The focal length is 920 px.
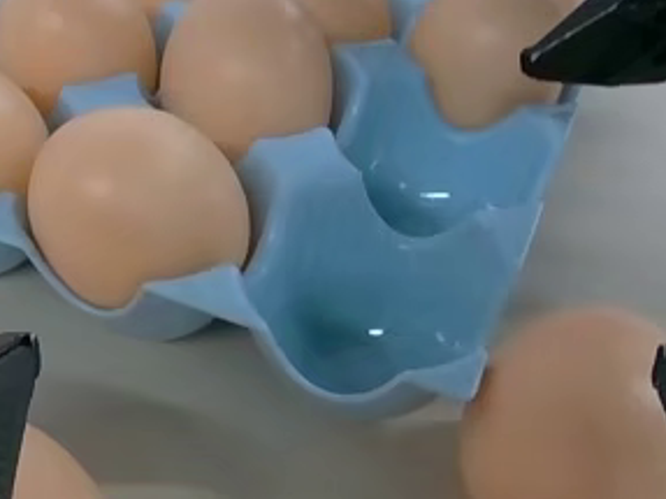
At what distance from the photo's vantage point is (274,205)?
182mm

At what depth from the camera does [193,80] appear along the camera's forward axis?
206mm

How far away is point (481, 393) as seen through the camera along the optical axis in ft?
0.485

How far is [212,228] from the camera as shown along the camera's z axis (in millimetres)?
172

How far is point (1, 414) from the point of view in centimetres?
8.9

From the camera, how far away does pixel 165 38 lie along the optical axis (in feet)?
0.753

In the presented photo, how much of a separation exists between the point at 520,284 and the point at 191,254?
0.085 meters

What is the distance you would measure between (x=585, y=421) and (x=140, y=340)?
0.307 feet

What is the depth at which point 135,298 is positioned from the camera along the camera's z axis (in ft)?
0.541

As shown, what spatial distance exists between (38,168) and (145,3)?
80mm

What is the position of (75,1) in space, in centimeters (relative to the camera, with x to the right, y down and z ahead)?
(-6.1, -5.8, 21.6)

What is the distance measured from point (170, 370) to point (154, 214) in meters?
0.036

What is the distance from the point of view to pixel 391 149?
220 millimetres

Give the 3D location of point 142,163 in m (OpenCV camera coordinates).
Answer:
(-0.035, -0.016, 0.169)

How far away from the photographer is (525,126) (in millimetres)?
220

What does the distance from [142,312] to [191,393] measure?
0.068 feet

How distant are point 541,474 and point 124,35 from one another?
14.2 cm

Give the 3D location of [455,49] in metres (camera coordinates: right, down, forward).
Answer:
(0.029, -0.048, 0.229)
